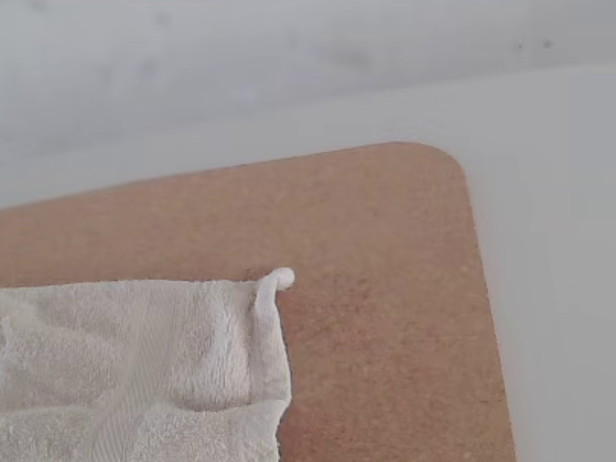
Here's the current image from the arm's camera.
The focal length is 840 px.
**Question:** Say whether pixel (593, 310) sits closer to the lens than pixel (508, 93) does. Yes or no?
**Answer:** yes

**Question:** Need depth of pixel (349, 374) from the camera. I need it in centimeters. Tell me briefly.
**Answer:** Roughly 36.8 cm from the viewpoint.

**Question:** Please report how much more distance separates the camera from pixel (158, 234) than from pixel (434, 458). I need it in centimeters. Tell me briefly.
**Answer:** Just about 13.4 cm.

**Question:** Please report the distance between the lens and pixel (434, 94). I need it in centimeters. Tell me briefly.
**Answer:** 51.3 cm, roughly.

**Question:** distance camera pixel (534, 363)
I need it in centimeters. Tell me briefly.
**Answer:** 35.5 cm, roughly.

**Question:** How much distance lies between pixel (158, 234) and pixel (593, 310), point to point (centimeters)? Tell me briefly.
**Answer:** They're about 23.7 cm apart.

